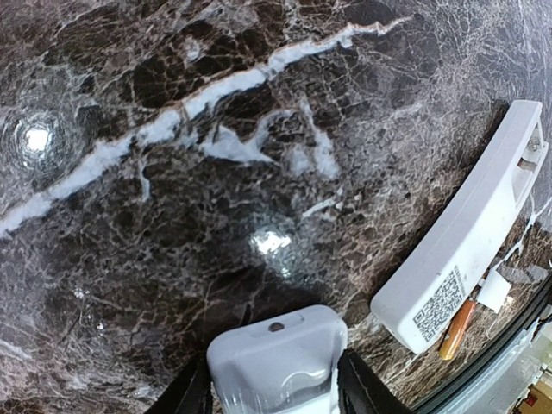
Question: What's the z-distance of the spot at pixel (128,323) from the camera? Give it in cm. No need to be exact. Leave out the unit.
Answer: 8

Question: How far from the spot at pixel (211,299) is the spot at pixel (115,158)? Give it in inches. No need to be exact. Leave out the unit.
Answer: 2

